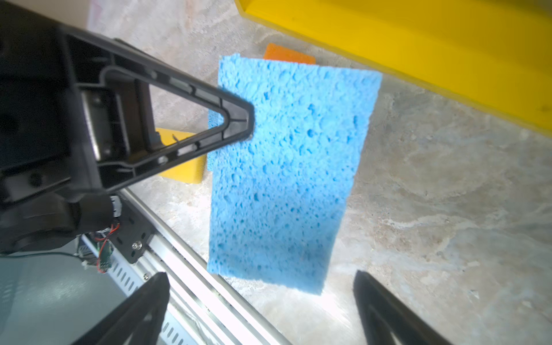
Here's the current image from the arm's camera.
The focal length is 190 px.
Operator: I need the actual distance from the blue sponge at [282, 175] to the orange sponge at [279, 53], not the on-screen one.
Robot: ~21.7cm
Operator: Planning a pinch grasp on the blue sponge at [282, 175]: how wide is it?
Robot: ~7.5cm
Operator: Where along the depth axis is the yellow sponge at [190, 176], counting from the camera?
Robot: ~28.6cm
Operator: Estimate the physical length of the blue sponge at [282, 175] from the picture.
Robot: ~11.1cm
